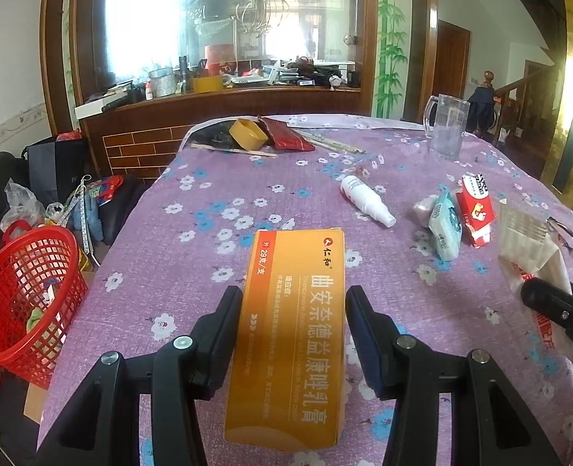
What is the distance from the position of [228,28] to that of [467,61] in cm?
489.2

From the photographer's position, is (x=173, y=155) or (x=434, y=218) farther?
(x=173, y=155)

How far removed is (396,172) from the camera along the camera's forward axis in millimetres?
432

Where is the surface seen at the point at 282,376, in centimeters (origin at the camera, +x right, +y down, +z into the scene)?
(-0.2, 5.5, 9.0)

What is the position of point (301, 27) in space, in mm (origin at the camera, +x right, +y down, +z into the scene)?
(51, -811, 787)

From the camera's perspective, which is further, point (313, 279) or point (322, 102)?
point (322, 102)

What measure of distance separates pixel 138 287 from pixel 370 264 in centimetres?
23.6

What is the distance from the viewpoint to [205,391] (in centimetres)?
6.5

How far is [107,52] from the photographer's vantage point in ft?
2.643

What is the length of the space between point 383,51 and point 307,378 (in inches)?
45.58

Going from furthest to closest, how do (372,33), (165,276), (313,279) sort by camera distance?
(372,33)
(165,276)
(313,279)

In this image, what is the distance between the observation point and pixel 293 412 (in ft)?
0.260

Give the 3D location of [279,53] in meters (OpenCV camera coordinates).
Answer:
(-0.034, -0.712, 0.852)

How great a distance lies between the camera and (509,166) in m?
0.499

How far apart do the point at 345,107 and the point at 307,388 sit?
0.926 metres

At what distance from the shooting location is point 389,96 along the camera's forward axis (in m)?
0.947

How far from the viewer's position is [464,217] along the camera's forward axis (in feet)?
0.865

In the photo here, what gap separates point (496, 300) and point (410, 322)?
0.113 meters

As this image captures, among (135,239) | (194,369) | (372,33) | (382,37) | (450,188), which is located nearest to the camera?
(194,369)

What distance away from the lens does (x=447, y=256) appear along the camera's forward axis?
0.243m

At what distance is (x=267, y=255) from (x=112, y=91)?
1172 millimetres

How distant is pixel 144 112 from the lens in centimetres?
80.7
